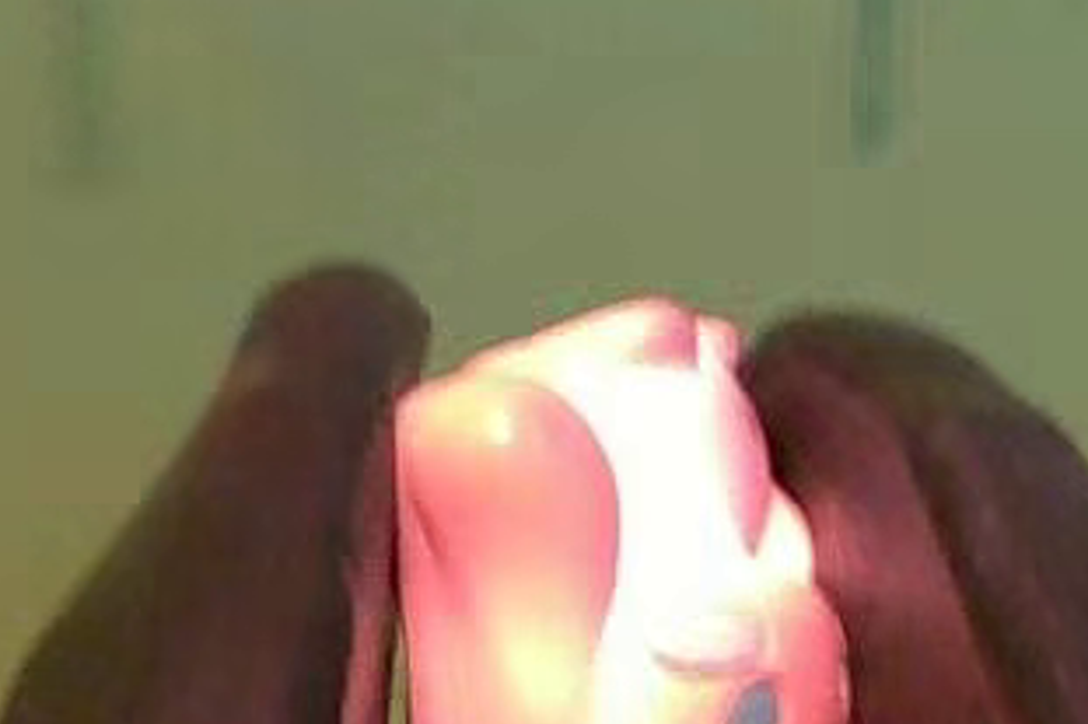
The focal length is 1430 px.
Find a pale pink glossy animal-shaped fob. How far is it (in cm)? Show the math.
Pixel: (627, 680)
Edge pixels: (409, 664), (842, 636)
Apparent span = sqrt((842 - 409)**2 + (664 - 636)**2) = 434 px
Real span ~ 2.3 cm
Depth = focal length * real span / apparent span = 1430 * 2.3 / 434 = 7.6 cm
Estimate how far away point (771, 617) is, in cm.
7.3
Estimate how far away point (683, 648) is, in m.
0.071
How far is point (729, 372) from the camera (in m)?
0.086
